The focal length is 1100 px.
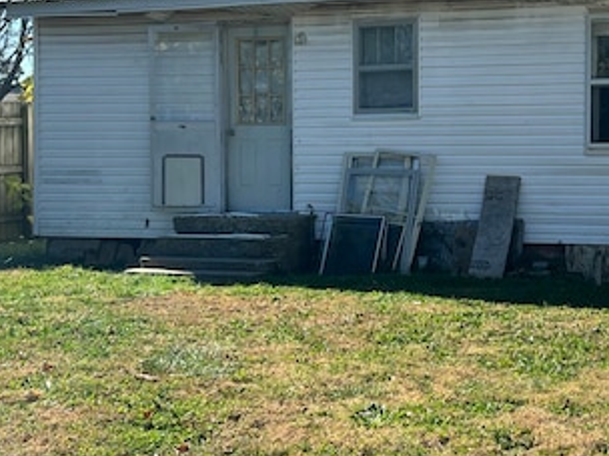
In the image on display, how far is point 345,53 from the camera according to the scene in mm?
11431

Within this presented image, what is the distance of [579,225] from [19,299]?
5.13m

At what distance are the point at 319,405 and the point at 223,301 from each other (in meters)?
3.67

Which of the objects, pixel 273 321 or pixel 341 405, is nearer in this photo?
pixel 341 405

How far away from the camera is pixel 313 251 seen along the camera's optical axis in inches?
460

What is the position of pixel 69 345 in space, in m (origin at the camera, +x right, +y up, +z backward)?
(-1.55, -0.77, -7.56)

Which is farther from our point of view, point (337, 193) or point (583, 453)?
point (337, 193)

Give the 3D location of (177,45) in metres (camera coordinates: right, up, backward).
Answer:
(-1.39, 2.02, -12.34)

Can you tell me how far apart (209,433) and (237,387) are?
2.98 feet

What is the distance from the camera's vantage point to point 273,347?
7.42 m

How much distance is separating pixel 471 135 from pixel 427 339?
3.75 metres

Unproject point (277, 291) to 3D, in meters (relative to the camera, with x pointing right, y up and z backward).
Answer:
(-0.24, -0.56, -9.99)

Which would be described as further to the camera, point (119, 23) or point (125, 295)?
point (119, 23)

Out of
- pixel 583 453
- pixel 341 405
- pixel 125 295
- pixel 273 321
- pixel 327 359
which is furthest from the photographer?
pixel 125 295

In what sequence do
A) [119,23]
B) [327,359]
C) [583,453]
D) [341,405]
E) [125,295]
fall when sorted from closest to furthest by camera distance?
[583,453] → [341,405] → [327,359] → [125,295] → [119,23]

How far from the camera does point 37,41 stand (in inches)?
507

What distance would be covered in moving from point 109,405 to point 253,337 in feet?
6.55

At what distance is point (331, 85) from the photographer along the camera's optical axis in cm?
1153

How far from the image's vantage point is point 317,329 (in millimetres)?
8017

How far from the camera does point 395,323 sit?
8.22 meters

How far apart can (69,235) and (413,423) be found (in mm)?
8151

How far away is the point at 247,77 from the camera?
12.3 metres

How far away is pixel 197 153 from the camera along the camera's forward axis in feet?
40.2
